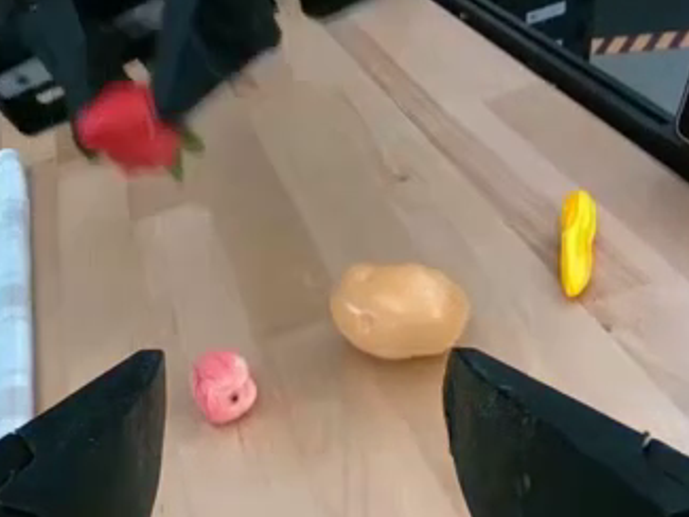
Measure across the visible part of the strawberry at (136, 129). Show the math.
Real span: about 3.7 cm
Opposite edges: (90, 102), (181, 156)
Apparent span = sqrt((181 - 90)^2 + (156 - 102)^2) = 106 px
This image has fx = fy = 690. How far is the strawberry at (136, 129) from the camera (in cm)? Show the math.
Depth = focal length * real span / apparent span = 690 * 3.7 / 106 = 24.1 cm
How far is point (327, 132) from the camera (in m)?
0.453
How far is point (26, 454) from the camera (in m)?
0.071
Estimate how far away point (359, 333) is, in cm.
28.7
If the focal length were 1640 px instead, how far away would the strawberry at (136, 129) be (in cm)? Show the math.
Depth = focal length * real span / apparent span = 1640 * 3.7 / 106 = 57.2 cm
